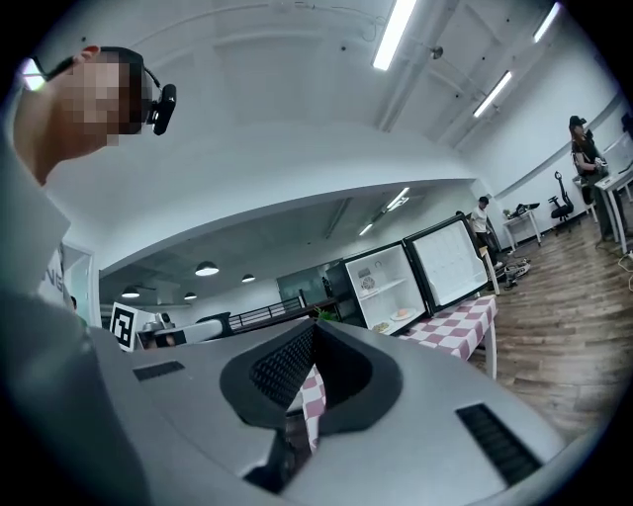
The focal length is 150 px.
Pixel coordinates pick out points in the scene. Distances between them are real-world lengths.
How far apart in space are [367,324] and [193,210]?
207.6cm

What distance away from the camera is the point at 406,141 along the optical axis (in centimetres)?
240.3

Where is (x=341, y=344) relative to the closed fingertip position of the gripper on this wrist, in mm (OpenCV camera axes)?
(21, 1, -29)

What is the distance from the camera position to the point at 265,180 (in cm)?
169.1

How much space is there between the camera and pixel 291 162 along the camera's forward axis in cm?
183.0

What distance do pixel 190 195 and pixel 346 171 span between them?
2.081 metres

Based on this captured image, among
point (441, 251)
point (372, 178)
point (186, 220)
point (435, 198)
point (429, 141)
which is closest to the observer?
point (441, 251)

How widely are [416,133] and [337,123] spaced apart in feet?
6.527

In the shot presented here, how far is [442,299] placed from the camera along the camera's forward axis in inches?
25.78

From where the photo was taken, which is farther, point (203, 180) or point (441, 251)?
point (203, 180)

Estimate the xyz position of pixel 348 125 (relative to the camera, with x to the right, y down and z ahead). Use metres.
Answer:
(0.582, -2.283, 2.252)

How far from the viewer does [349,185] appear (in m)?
1.831

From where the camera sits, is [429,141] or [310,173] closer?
[310,173]

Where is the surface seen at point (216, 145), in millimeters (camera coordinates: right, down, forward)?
(-1473, -1524, 1693)

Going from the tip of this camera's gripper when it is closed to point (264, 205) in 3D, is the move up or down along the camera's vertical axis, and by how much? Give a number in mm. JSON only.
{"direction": "up", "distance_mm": 553}

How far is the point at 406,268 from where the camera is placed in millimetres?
797

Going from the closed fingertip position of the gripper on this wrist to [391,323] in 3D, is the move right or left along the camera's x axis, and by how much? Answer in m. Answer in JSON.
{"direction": "right", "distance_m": 0.420}

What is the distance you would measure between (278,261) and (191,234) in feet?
13.060

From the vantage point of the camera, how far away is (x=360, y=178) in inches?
74.77

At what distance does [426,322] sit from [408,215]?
17.882 ft

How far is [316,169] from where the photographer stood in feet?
6.071

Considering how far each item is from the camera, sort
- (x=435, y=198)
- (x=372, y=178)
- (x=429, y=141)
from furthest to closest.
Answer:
(x=435, y=198) → (x=429, y=141) → (x=372, y=178)

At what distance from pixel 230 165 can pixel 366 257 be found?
6.673ft

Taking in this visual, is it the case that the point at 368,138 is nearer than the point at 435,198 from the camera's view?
Yes

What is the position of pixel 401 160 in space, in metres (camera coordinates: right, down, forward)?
(1.463, -1.551, 2.186)

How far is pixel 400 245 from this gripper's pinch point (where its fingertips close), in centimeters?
85.4

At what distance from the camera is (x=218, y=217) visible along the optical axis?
58.58 inches
